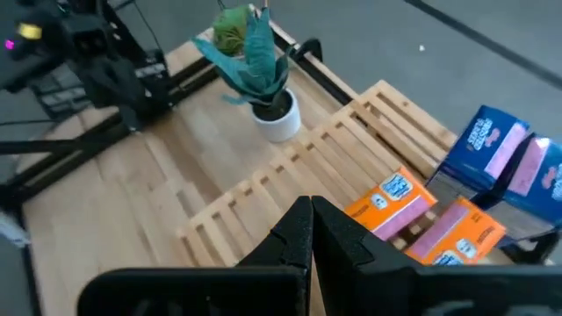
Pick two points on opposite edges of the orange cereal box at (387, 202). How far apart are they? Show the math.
Real span ~ 3.8 cm
Endpoints: (376, 187), (405, 226)
Apparent span = sqrt((405 - 376)**2 + (226 - 187)**2) = 49 px
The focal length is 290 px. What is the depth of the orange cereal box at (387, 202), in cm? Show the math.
Depth = focal length * real span / apparent span = 290 * 3.8 / 49 = 22.5 cm
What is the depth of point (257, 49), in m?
0.51
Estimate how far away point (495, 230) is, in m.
0.21
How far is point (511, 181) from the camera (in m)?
0.23
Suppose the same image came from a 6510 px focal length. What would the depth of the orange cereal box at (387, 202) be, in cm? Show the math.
Depth = focal length * real span / apparent span = 6510 * 3.8 / 49 = 504.9 cm
